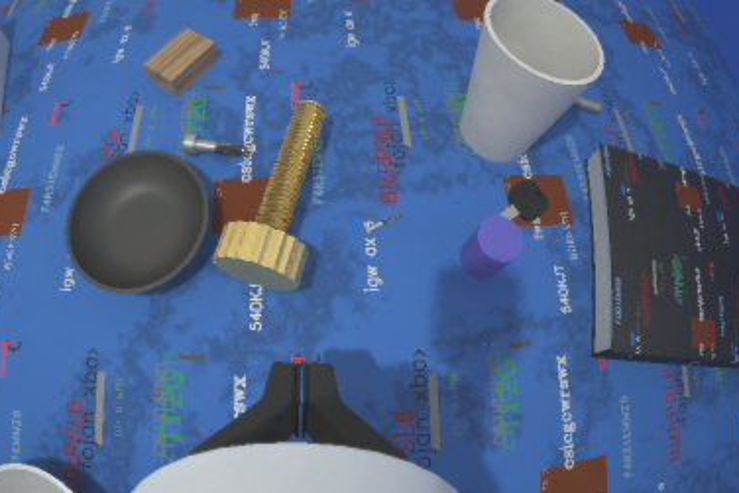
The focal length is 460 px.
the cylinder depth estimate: 23.2 cm
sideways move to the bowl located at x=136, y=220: left 10.7 cm
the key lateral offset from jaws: right 14.6 cm
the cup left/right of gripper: right
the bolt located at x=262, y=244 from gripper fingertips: 7.8 cm
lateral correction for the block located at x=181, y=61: left
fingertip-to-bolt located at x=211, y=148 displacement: left 6.1 cm, up 7.2 cm, forward 14.7 cm
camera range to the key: 27.6 cm
